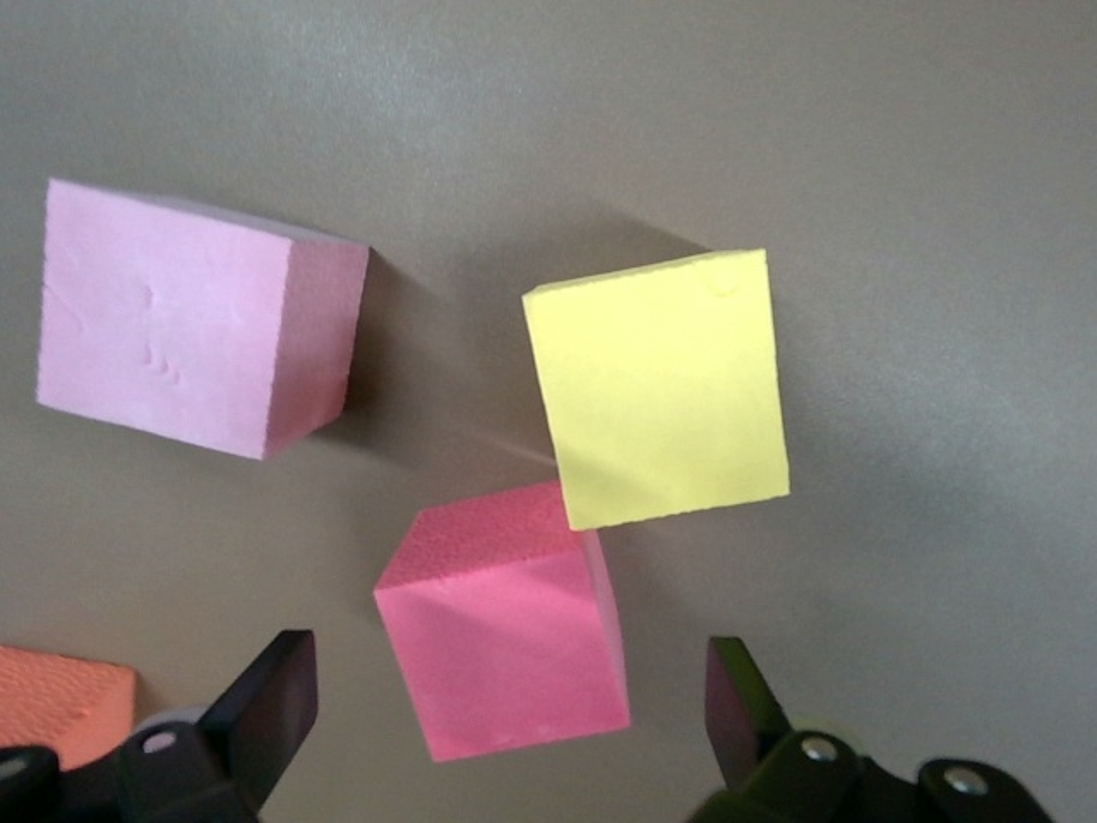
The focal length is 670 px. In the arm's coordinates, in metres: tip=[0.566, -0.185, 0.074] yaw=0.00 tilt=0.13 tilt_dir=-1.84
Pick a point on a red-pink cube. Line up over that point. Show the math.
Red-pink cube: at (506, 643)
Going straight down, the gripper lands at: (519, 623)
Gap right in the image: about -0.004 m
Gap up in the image: about -0.006 m
Image right, in the arm's axes = (cos(yaw), sin(yaw)) = (cos(0.00), sin(0.00)) = (1.000, 0.000)
Image up, in the arm's axes = (-sin(yaw), cos(yaw)) = (0.000, 1.000)
Move = gap right * image right + gap up * image up = -0.004 * (1.000, 0.000) + (-0.006) * (0.000, 1.000) = (-0.004, -0.006) m
Goal = tip + move = (0.566, -0.185) + (-0.004, -0.006) = (0.562, -0.191) m
Distance to move = sqrt((-0.004)^2 + (-0.006)^2) = 0.007 m
Lined up before the move (within 0.02 m)? 0.007 < 0.02, so yes
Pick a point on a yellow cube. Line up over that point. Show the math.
Yellow cube: at (660, 388)
Going straight down, the gripper lands at: (519, 623)
Gap right in the image: about 0.038 m
Gap up in the image: about 0.067 m
Image right, in the arm's axes = (cos(yaw), sin(yaw)) = (cos(0.00), sin(0.00)) = (1.000, 0.000)
Image up, in the arm's axes = (-sin(yaw), cos(yaw)) = (0.000, 1.000)
Move = gap right * image right + gap up * image up = 0.038 * (1.000, 0.000) + 0.067 * (0.000, 1.000) = (0.038, 0.067) m
Goal = tip + move = (0.566, -0.185) + (0.038, 0.067) = (0.604, -0.118) m
Distance to move = sqrt(0.038^2 + 0.067^2) = 0.077 m
Lined up before the move (within 0.02 m)? 0.077 >= 0.02, so no
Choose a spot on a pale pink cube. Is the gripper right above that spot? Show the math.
Pale pink cube: at (197, 321)
Going straight down, the gripper lands at: (519, 623)
Gap right in the image: about -0.080 m
Gap up in the image: about 0.086 m
Image right, in the arm's axes = (cos(yaw), sin(yaw)) = (cos(0.00), sin(0.00)) = (1.000, 0.000)
Image up, in the arm's axes = (-sin(yaw), cos(yaw)) = (0.000, 1.000)
Move = gap right * image right + gap up * image up = -0.080 * (1.000, 0.000) + 0.086 * (0.000, 1.000) = (-0.080, 0.086) m
Goal = tip + move = (0.566, -0.185) + (-0.080, 0.086) = (0.486, -0.099) m
Distance to move = sqrt((-0.080)^2 + 0.086^2) = 0.117 m
Lined up (within 0.02 m)? 0.117 >= 0.02, so no
